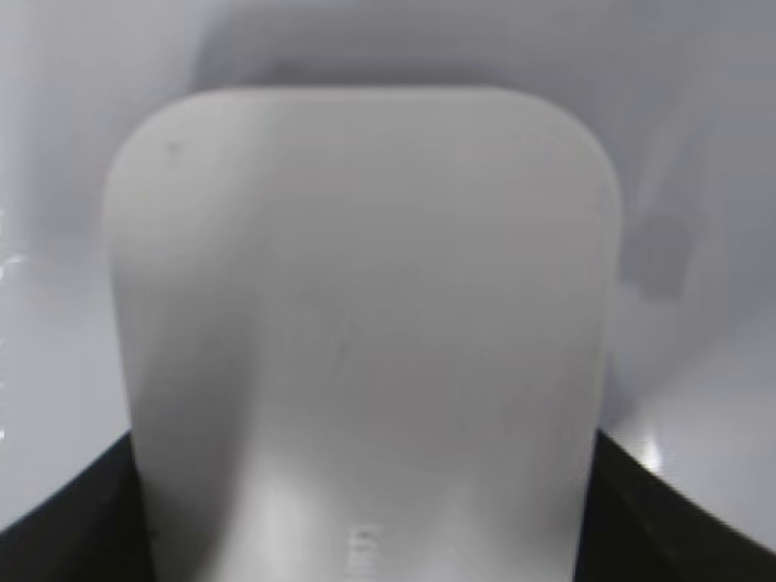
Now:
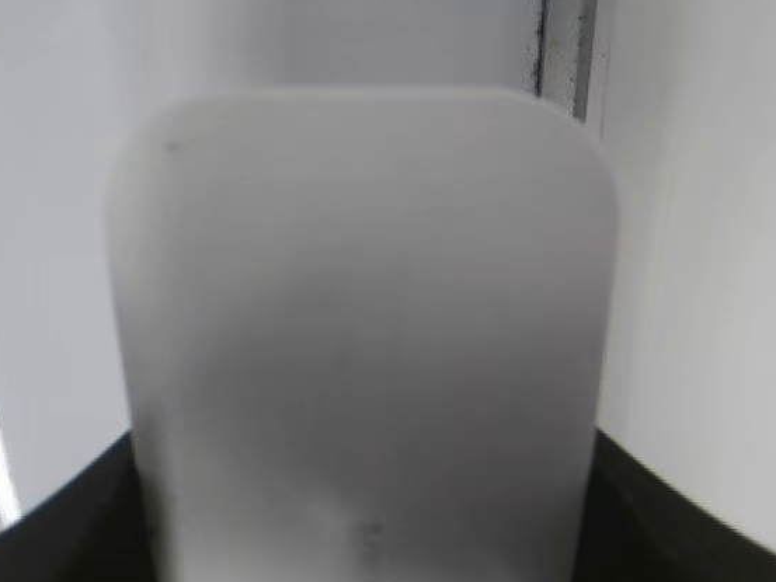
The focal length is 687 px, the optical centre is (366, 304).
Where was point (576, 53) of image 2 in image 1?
out of view
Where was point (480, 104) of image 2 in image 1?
moved
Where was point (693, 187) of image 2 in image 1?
out of view
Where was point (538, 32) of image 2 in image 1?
out of view
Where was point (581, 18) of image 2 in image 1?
out of view
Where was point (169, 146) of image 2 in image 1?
moved
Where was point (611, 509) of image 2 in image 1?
on the gripper
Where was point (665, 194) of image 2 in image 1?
out of view
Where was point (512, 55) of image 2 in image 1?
out of view
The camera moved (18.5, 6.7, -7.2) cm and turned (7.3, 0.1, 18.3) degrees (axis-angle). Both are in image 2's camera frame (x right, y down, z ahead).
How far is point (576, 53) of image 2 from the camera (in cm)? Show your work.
Same point in image 1: out of view, so can't triangulate
Estimated depth: about 19.8 cm
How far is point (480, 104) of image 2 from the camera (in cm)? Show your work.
Same point in image 1: it moved, so can't triangulate
Estimated depth: about 7.6 cm
